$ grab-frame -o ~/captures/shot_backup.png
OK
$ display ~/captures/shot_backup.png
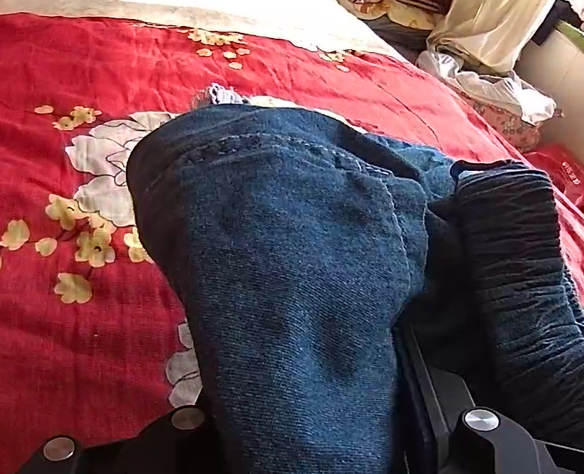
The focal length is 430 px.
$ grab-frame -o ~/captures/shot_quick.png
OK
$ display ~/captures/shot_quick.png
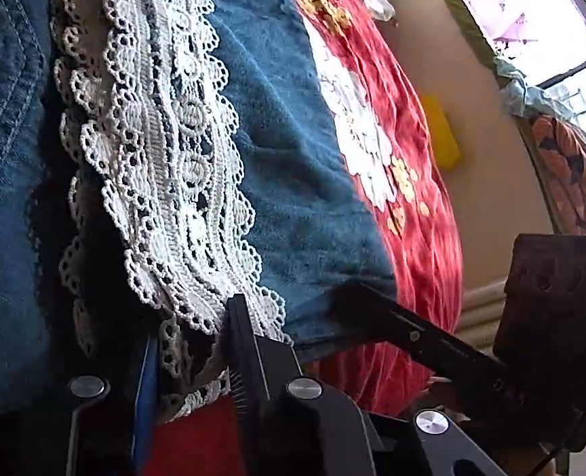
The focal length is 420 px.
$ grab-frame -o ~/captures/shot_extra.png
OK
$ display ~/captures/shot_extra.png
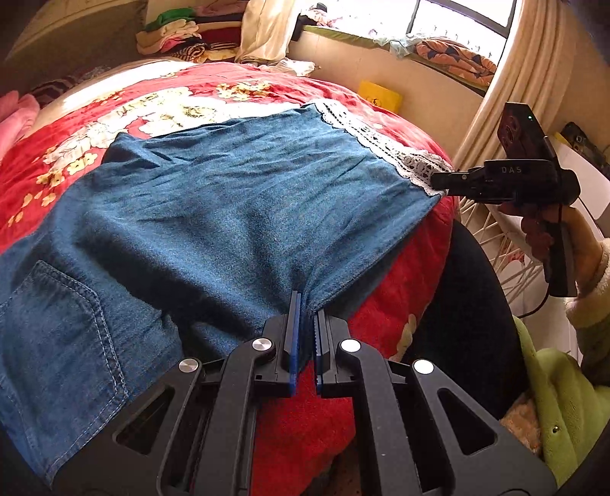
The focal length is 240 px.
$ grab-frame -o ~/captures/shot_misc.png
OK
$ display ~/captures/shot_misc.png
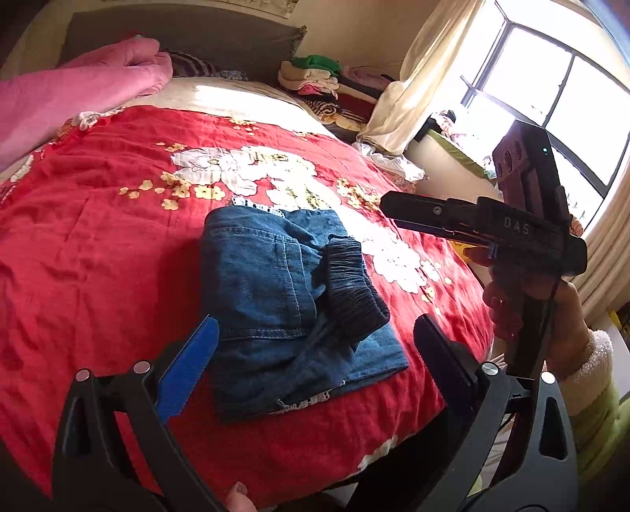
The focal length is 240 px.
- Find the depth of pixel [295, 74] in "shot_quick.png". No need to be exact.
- It's 22 cm away.
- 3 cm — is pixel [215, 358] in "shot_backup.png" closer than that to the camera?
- No.
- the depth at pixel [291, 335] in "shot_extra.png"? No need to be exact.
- 9 cm.
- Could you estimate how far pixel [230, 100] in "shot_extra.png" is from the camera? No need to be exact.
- It's roughly 32 cm from the lens.
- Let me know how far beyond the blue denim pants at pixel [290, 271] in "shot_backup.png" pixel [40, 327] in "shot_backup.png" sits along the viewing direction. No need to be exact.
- Roughly 11 cm.
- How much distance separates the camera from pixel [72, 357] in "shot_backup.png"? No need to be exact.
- 19 cm, roughly.
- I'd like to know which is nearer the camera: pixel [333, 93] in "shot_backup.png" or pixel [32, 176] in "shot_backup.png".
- That would be pixel [32, 176] in "shot_backup.png".
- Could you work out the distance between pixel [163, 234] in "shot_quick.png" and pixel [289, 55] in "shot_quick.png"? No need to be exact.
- Close to 15 cm.
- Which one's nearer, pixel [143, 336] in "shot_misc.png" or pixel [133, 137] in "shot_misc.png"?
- Pixel [143, 336] in "shot_misc.png" is nearer.
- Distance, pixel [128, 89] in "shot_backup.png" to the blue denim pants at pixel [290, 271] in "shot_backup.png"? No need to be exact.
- Somewhere around 38 cm.
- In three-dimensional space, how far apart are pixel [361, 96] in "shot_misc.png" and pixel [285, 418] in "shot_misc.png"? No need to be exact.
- Around 202 cm, point to point.
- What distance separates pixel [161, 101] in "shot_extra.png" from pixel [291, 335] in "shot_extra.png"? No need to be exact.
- It's about 42 cm.
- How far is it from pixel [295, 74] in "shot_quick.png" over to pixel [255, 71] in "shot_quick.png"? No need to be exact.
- Best guess: 5 cm.
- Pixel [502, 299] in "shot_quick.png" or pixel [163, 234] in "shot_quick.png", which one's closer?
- Looks like pixel [163, 234] in "shot_quick.png".
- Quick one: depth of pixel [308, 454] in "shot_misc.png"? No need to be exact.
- Somewhere near 15 cm.
